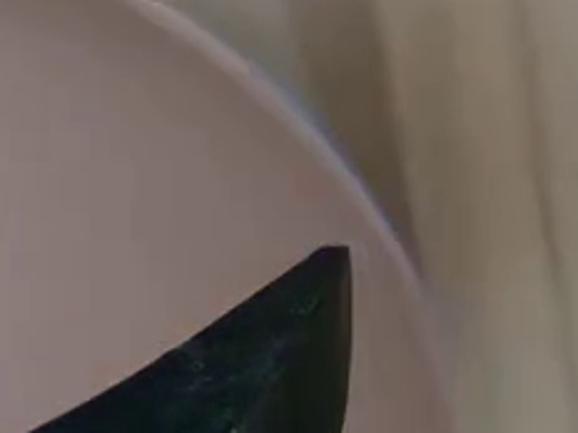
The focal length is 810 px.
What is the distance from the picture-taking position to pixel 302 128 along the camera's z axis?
0.14 meters

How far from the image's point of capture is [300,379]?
0.08 metres

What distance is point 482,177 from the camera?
14.9cm

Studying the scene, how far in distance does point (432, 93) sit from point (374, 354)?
0.164ft

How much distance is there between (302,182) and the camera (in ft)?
0.48

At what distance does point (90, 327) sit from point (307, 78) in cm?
6.2

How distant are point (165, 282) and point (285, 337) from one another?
3.28 inches

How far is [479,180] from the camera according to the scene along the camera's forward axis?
5.88 inches

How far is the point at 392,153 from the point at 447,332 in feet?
0.12

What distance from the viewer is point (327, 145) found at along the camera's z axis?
143 mm

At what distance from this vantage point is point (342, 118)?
151 mm

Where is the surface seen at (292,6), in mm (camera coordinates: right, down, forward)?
(1, -39, 148)

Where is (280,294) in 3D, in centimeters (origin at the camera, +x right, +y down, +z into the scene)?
(0.0, 0.8, 9.0)

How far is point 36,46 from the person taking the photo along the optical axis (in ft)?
0.51

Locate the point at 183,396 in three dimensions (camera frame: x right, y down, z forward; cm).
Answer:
(-0.8, 1.4, 6.9)

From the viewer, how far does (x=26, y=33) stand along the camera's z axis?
0.15 meters

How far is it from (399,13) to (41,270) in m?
0.08
